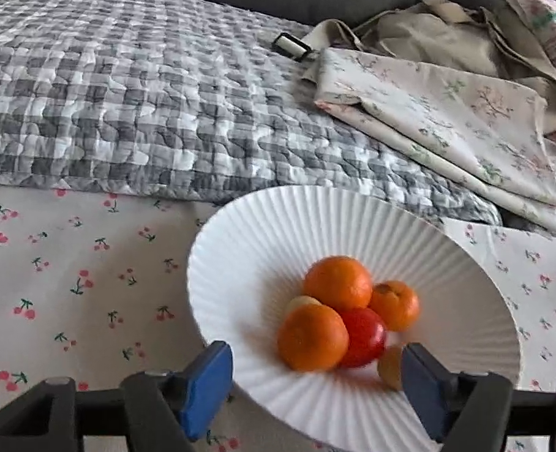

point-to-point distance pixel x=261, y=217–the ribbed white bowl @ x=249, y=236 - 2.0 cm
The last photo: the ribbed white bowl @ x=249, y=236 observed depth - 29.7 cm
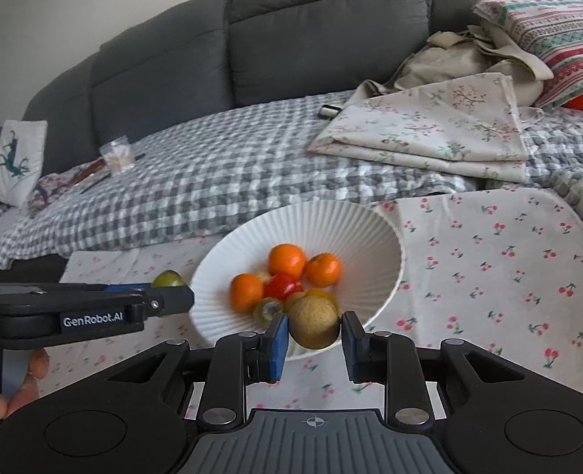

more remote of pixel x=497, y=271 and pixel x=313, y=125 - pixel x=313, y=125
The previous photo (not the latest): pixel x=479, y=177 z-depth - 43.6 cm
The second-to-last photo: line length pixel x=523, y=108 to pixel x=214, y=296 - 49.1 cm
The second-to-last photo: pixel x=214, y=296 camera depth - 24.4 cm
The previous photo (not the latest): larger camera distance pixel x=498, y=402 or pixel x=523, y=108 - pixel x=523, y=108
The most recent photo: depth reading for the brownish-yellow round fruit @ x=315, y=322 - 13.0 cm
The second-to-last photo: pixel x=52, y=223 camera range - 29.5 cm
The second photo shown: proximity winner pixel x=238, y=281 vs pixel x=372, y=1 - pixel x=238, y=281
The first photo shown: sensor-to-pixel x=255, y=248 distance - 29.6 cm
